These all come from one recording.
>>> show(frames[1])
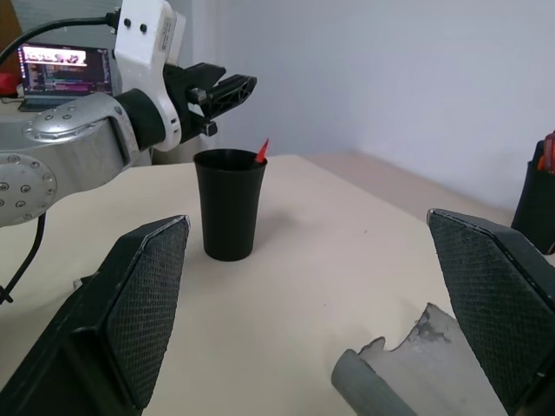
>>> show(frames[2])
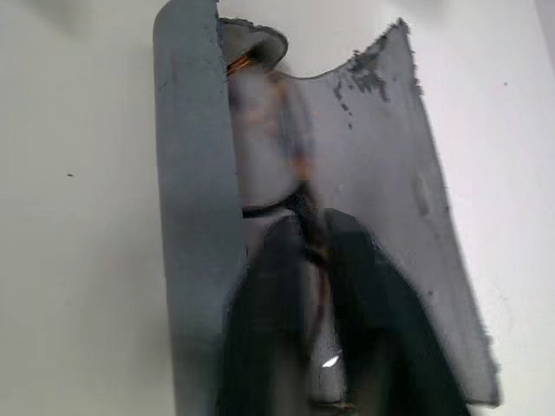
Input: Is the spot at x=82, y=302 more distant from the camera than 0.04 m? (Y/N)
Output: Y.
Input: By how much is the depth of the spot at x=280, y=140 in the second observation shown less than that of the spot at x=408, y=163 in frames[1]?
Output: 0.615 m.
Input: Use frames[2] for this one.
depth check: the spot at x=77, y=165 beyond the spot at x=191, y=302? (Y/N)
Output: Y.
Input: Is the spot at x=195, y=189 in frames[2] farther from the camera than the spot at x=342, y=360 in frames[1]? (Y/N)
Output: N.
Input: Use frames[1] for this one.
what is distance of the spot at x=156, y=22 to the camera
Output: 0.235 m.
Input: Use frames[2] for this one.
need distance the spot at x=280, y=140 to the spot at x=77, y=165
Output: 0.075 m.
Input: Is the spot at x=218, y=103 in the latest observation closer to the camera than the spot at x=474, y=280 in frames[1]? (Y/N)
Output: N.
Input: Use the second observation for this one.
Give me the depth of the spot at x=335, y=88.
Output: 0.162 m.
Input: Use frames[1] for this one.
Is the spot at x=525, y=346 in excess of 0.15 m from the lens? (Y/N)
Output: N.
